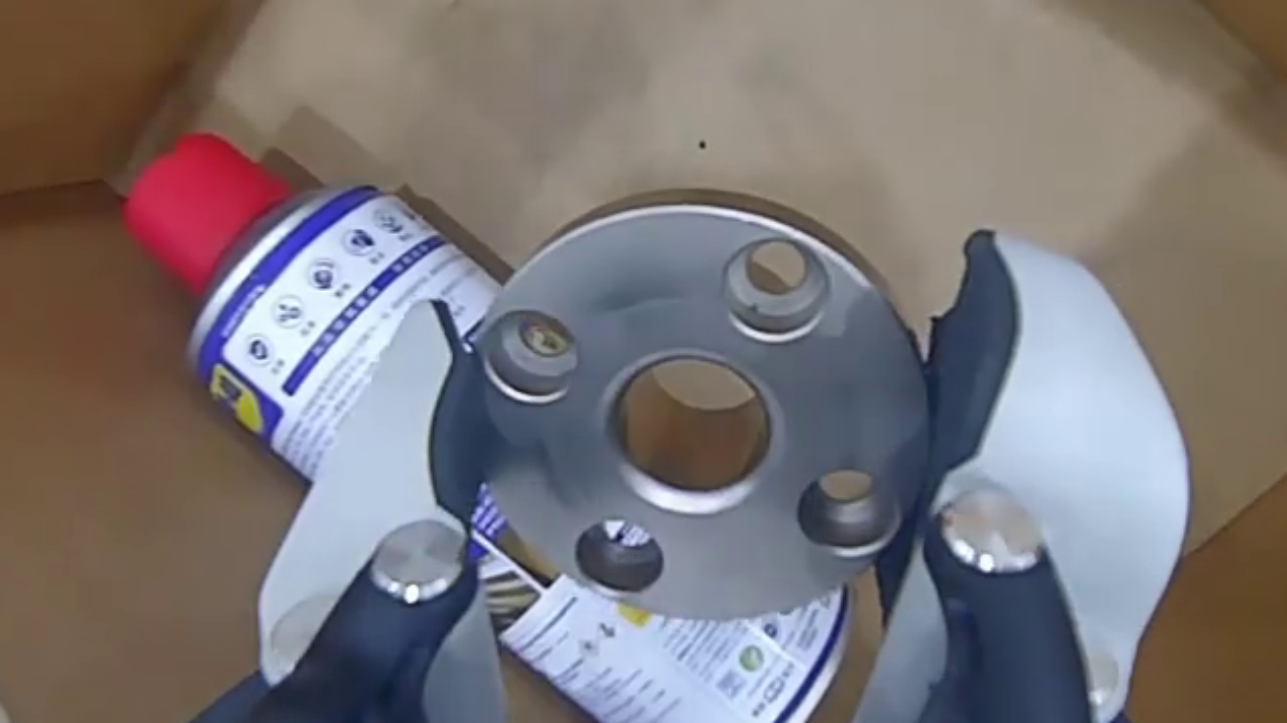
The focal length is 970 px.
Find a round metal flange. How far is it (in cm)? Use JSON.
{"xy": [638, 295], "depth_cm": 11.6}
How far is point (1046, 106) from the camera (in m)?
0.23
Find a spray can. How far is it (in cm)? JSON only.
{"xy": [303, 281], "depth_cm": 20.5}
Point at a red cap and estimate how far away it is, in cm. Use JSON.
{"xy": [204, 191], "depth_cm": 22.1}
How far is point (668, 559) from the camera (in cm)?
12.1
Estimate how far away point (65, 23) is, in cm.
21.1
